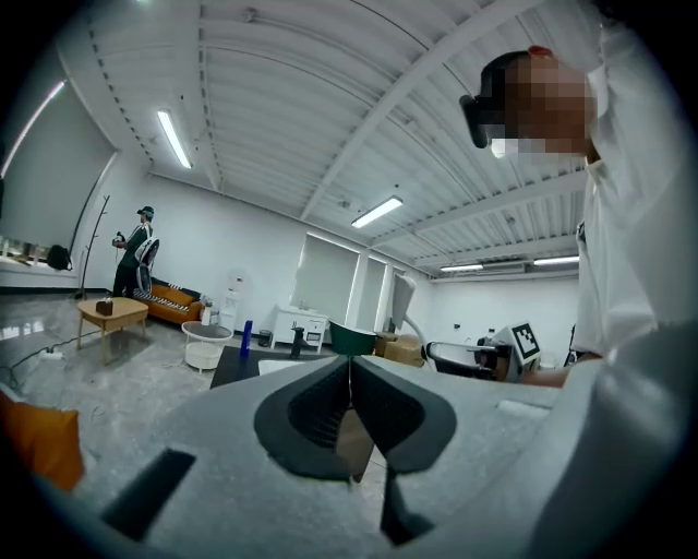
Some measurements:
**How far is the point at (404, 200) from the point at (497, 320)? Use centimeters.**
The distance is about 442.0cm.

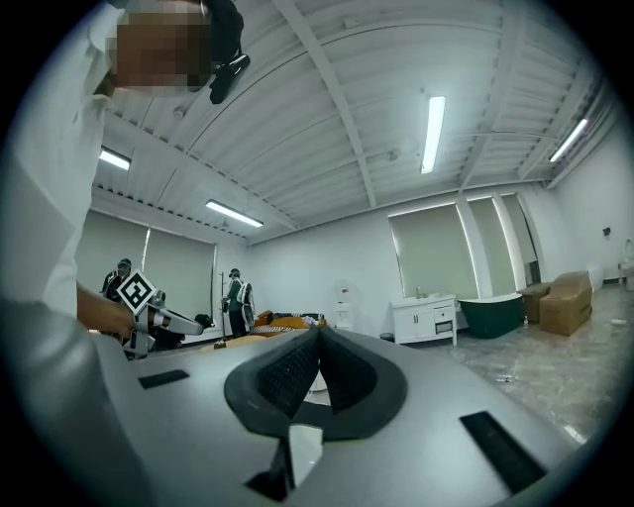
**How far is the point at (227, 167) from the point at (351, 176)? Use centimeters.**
The distance is about 198.5cm.

